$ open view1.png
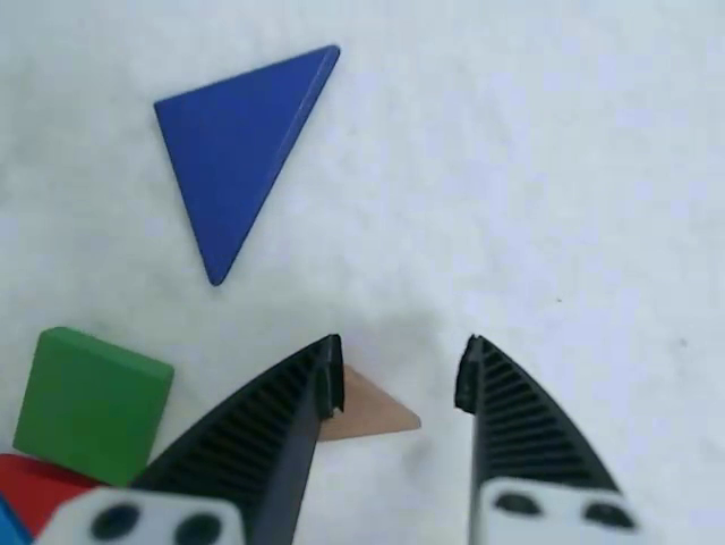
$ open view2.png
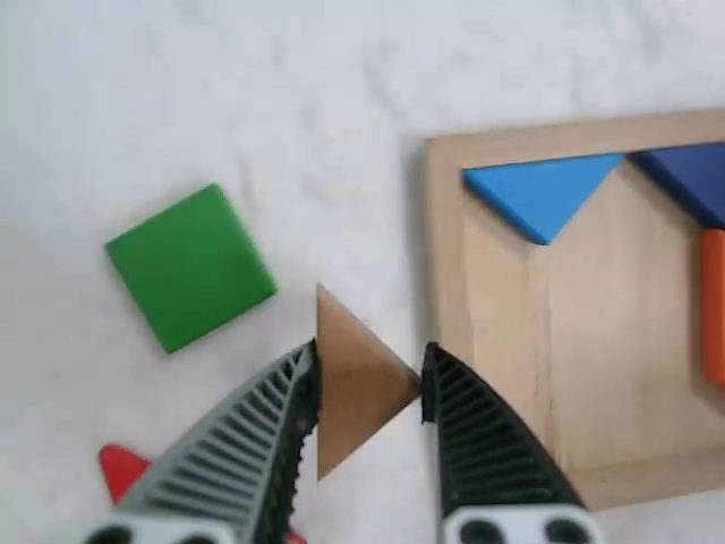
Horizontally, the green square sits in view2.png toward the left.
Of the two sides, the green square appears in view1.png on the left.
